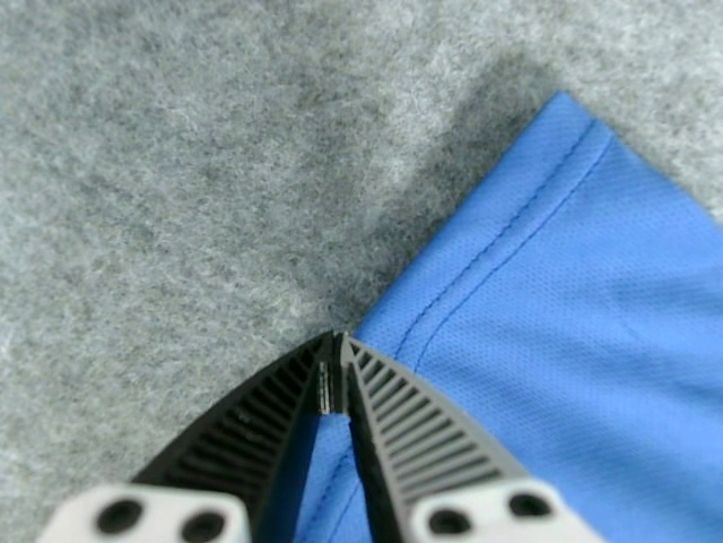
How far away from the viewer does point [376, 167] sit?
[A] 61.9 cm [B] 14.3 cm [C] 29.8 cm [D] 6.9 cm

B

which of point [543, 503] and point [134, 225] does the camera see from farther away
[A] point [134, 225] [B] point [543, 503]

A

Point [511, 412] from point [470, 60], distance?
[A] 9.6 cm [B] 2.4 cm [C] 4.8 cm [D] 1.2 cm

A

what depth is point [700, 448] at
[A] 14.4 cm [B] 27.0 cm

A

Judging from the image, how far is point [376, 167] from point [700, 448]?
[A] 12.0 cm [B] 18.5 cm

A

Tell me the distance from the viewpoint to point [349, 88].
[A] 14.0 cm [B] 7.3 cm

A

Does point [511, 412] sit beyond the 20 cm mark from the camera?
[A] No [B] Yes

A

